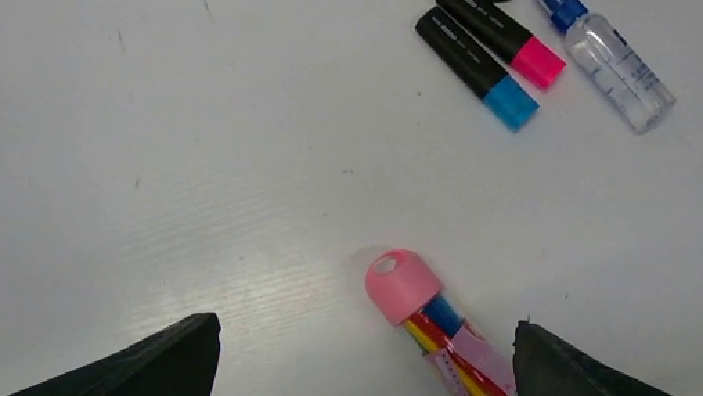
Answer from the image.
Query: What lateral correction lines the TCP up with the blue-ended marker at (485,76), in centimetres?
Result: Probably 7.4cm to the right.
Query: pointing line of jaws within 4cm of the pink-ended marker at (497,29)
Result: No.
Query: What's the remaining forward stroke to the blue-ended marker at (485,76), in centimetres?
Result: 26.3cm or so.
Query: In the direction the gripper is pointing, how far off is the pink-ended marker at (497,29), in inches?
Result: About 11.6in, forward only.
